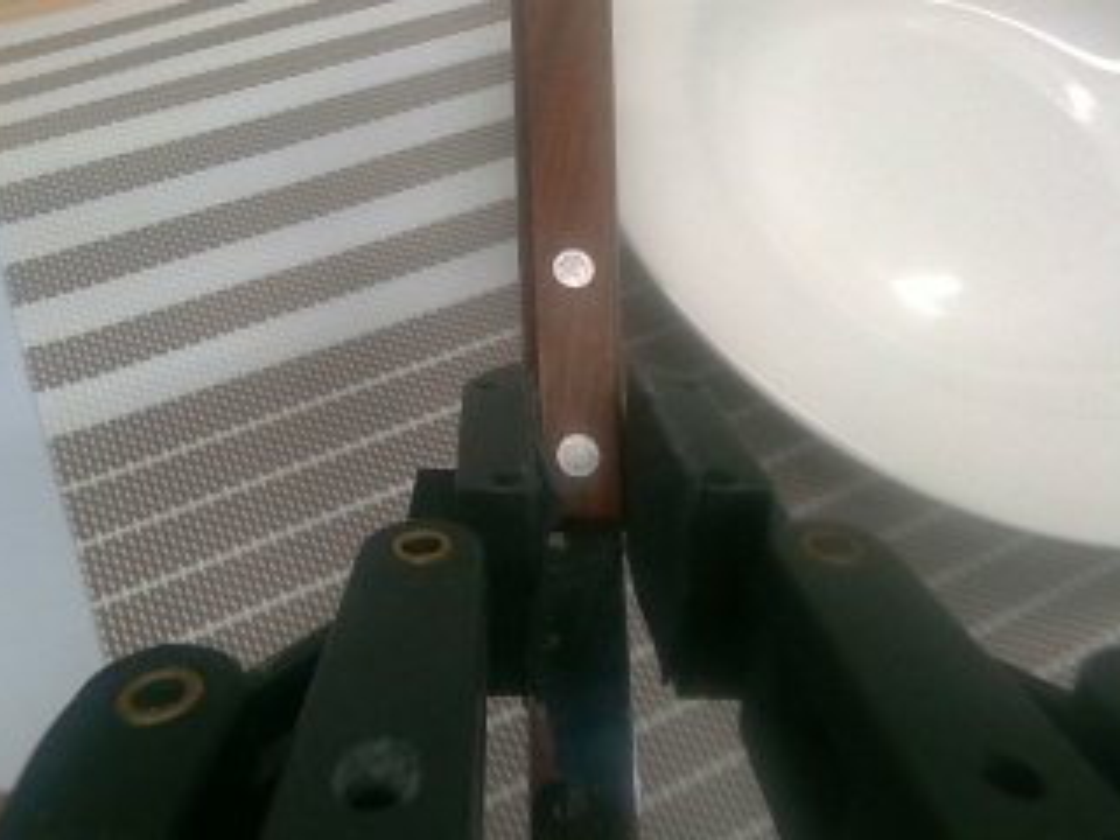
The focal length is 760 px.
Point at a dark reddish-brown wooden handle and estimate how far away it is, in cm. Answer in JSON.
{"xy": [586, 341], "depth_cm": 10.1}
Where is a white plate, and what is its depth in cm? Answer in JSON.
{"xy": [929, 180], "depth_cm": 19.7}
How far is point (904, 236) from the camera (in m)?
0.190
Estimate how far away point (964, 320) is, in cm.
18.1
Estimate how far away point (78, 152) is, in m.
0.188
